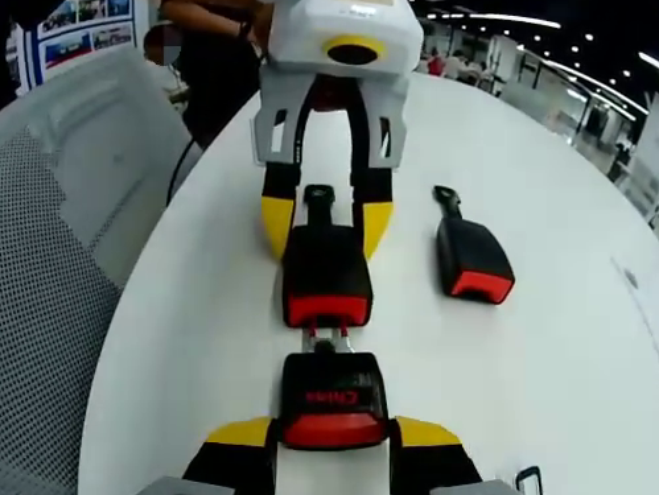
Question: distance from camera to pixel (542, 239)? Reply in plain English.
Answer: Looks like 26.1 cm.

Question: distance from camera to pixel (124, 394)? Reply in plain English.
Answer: Looks like 12.0 cm.

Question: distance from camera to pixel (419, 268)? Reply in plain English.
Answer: Looks like 21.0 cm.

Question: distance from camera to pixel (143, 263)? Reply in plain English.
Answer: Looks like 19.8 cm.

